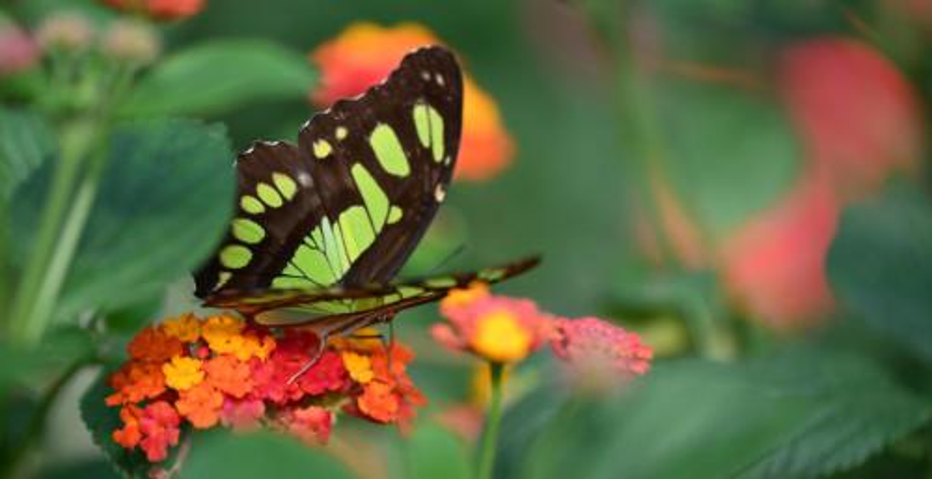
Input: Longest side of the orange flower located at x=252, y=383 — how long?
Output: 3.8 centimeters
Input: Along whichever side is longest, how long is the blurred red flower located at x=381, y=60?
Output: 3.9 centimeters
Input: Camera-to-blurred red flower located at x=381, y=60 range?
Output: 45.2 centimeters
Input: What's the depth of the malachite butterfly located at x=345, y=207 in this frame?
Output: 36.5 centimeters
